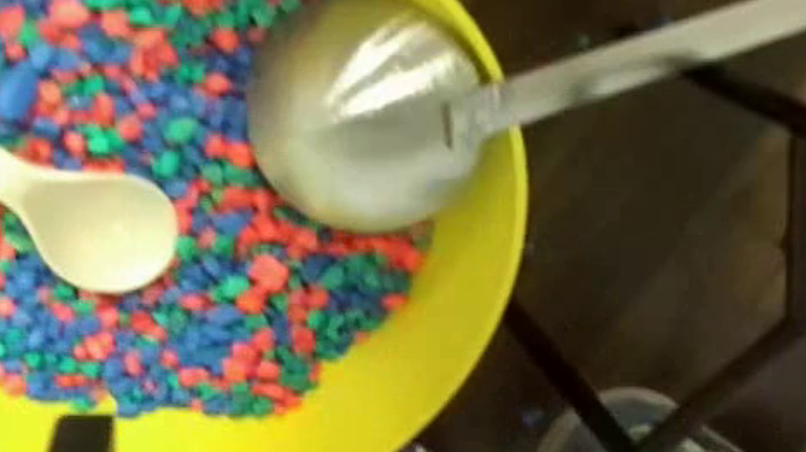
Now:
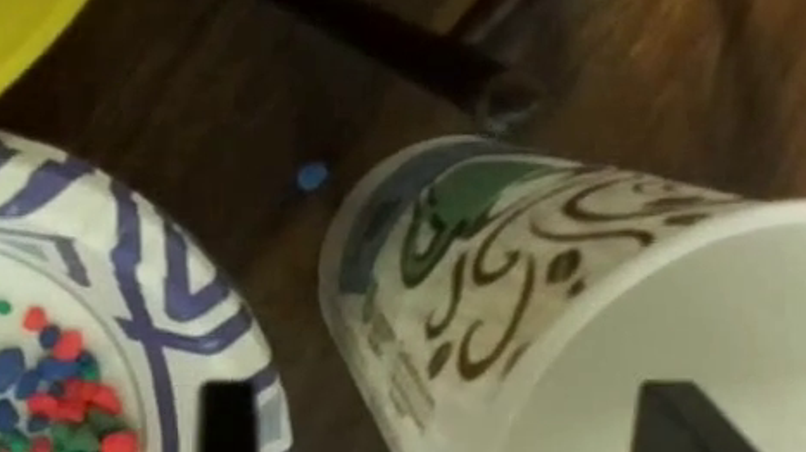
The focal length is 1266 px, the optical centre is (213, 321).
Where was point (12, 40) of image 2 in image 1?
[399, 425]
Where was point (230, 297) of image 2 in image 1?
out of view
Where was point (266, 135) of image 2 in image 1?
[504, 391]
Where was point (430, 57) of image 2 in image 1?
out of view
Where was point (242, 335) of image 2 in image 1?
out of view
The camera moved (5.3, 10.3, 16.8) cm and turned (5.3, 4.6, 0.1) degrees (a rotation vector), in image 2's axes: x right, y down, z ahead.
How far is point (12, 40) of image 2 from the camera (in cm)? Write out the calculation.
Same point in image 1: (399, 425)
Lens distortion: small
With the camera's turn undone = (399, 425) rotated by (-5.3, -4.6, -0.1) degrees = (298, 543)
Disparity in y = 543 - 40 = 503 px
Pixels from centre = 543 - 321 = 222 px
Depth = (focal length * move down - pixels from centre * move ahead) / disparity = (1266 * 10.3 - 222 * 16.8) / 503 = (13039.8 - 3729.6) / 503 = 9310.2 / 503 = 18.5 cm
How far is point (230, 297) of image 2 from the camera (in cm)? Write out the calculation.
Same point in image 1: out of view, so can't triangulate
Depth ≈ 23.5 cm
